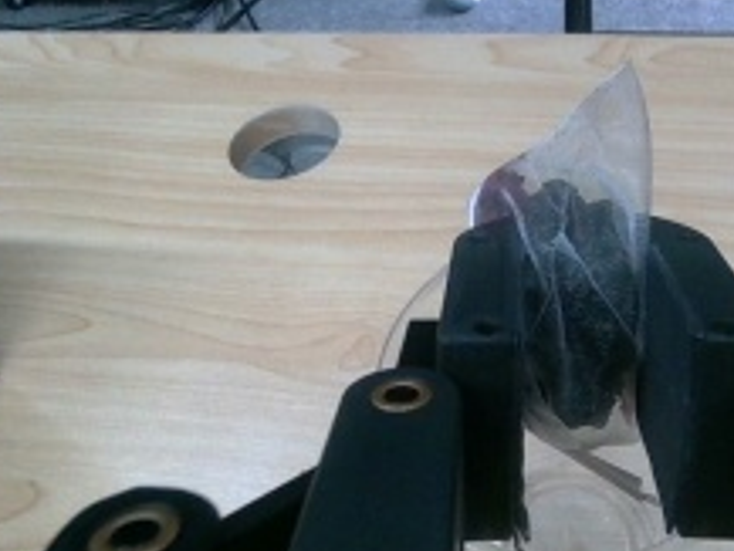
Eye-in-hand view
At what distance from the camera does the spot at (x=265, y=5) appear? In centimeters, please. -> 162.8 centimeters.
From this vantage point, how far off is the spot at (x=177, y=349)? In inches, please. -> 10.8 inches.
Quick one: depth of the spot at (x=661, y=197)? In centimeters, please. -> 27.0 centimeters.
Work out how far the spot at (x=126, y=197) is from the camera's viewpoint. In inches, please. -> 13.2 inches.
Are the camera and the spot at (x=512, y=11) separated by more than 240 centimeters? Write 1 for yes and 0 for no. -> 0
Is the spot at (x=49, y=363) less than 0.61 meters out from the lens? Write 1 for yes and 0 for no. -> 1
